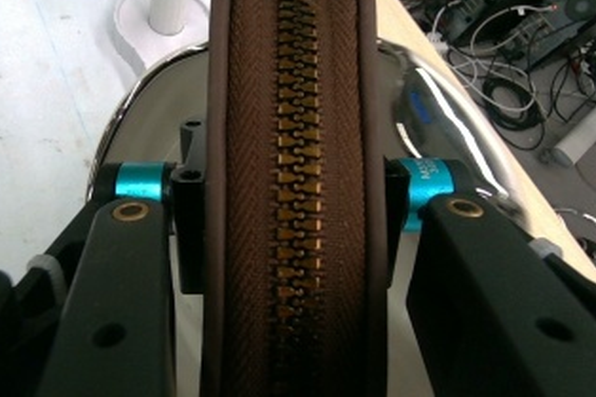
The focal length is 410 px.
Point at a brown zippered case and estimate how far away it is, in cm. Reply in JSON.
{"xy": [295, 232], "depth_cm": 7.3}
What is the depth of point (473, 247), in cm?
6.6
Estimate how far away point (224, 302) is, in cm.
7.3
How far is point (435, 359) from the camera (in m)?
0.073
